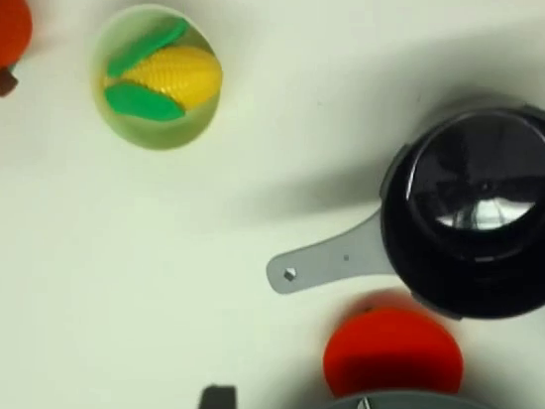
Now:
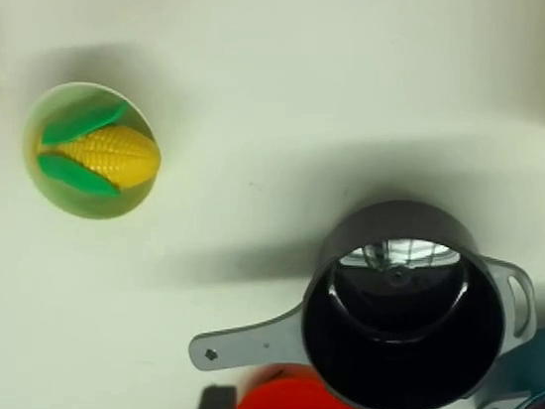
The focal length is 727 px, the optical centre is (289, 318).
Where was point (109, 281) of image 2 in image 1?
[186, 224]
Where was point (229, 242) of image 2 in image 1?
[302, 169]
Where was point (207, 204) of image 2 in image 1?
[277, 130]
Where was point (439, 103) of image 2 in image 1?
out of view
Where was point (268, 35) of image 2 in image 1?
out of view
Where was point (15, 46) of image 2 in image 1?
out of view
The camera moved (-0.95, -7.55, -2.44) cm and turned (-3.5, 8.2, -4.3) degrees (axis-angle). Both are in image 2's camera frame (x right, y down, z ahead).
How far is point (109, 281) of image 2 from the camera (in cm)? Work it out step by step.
Match in image 1: (186, 224)
Lens distortion: small
Without the rotation = (186, 224) rotated by (3.5, -8.2, 4.3) degrees = (85, 163)
Shift in y = 163 - 281 = -118 px
Pixels from centre = 163 - 318 = -155 px
Depth = (focal length · move down - pixels from centre · move ahead) / shift = (727 · (-7.55) - (-155) · (-2.44)) / (-118) = (-5488.85 - 378.2) / (-118) = -5867.05 / (-118) = 49.7 cm
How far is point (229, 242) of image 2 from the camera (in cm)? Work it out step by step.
Match in image 1: (302, 169)
Lens distortion: small
Without the rotation = (302, 169) rotated by (3.5, -8.2, 4.3) degrees = (210, 118)
Shift in y = 118 - 242 = -124 px
Pixels from centre = 118 - 318 = -200 px
Depth = (focal length · move down - pixels from centre · move ahead) / shift = (727 · (-7.55) - (-200) · (-2.44)) / (-124) = (-5488.85 - 488) / (-124) = -5976.85 / (-124) = 48.2 cm
